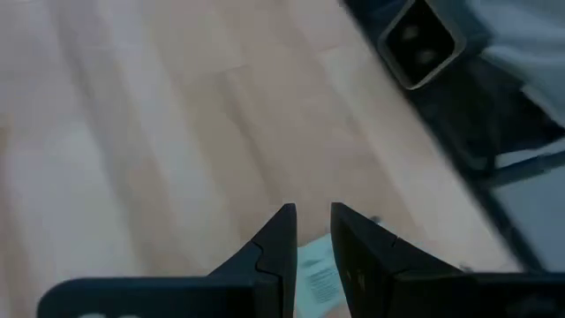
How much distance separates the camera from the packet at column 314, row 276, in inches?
Approx. 5.4 inches.
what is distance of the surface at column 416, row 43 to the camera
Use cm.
Approx. 16.9 centimeters.
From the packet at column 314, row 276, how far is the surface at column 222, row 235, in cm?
Approx. 4.9 centimeters.
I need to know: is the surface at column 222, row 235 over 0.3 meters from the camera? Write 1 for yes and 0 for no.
0
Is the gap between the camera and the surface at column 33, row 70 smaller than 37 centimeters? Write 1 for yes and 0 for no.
1
